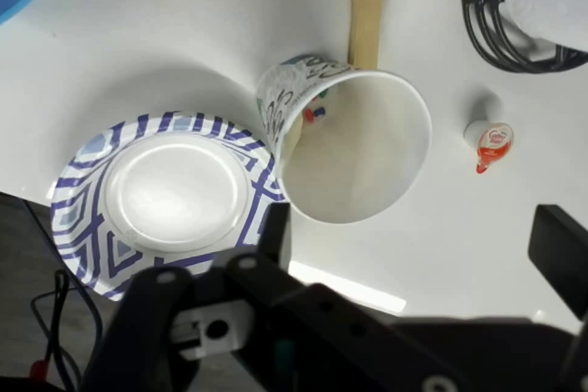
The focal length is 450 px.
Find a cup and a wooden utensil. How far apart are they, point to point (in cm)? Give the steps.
Cup: pixel (346, 118), depth ≈ 32.6 cm
Wooden utensil: pixel (367, 10), depth ≈ 32.2 cm
Difference in the image plane ≈ 7.9 cm
Depth difference = 32.6 - 32.2 = 0.4 cm
Total distance = sqrt(difference in the image plane^2 + depth difference^2) = sqrt(7.9^2 + 0.4^2) = 7.9 cm
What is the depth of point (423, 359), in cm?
7.3
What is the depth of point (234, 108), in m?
0.324
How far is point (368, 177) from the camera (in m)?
0.277
